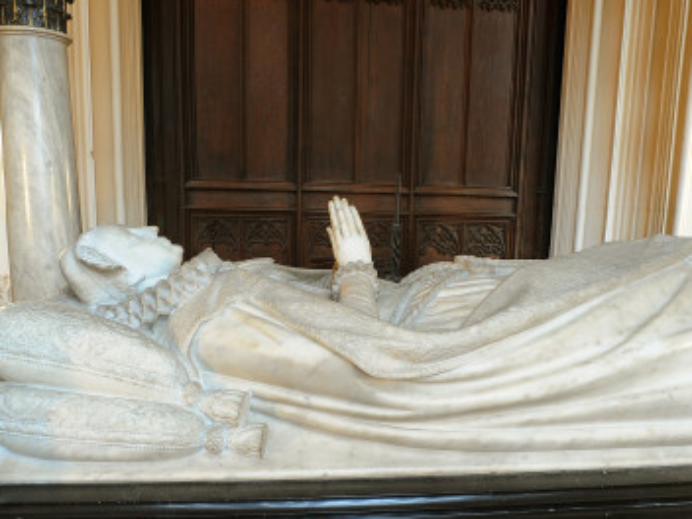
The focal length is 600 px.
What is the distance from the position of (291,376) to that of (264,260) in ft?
2.56

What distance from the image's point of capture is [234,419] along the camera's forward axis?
1583mm

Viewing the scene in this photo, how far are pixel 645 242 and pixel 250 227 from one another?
388 centimetres

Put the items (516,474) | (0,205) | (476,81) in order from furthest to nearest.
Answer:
(476,81), (0,205), (516,474)

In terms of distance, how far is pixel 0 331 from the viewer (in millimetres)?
1592

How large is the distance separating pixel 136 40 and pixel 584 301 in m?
4.33

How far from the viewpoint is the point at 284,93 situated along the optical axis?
5363 millimetres

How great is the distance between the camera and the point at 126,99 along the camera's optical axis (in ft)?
16.1

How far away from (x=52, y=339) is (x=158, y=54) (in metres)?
4.24

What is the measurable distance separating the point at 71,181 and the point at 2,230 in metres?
1.81

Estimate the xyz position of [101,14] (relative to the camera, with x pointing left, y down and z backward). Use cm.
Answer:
(171, -173, -473)

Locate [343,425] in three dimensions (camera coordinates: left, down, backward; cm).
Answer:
(0, 45, -160)

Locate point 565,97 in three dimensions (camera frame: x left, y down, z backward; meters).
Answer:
(-1.88, -1.38, -4.98)

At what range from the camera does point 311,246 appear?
5403 millimetres

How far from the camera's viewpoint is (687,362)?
1.57 metres

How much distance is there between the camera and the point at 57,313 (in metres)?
1.65

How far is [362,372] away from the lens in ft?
5.26

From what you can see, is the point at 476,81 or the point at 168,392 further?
the point at 476,81

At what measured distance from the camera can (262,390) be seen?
167 centimetres

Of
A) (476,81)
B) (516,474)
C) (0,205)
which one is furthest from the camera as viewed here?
(476,81)

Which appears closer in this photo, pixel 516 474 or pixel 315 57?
pixel 516 474

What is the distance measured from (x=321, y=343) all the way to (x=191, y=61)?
4311 mm

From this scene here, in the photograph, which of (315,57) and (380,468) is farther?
(315,57)
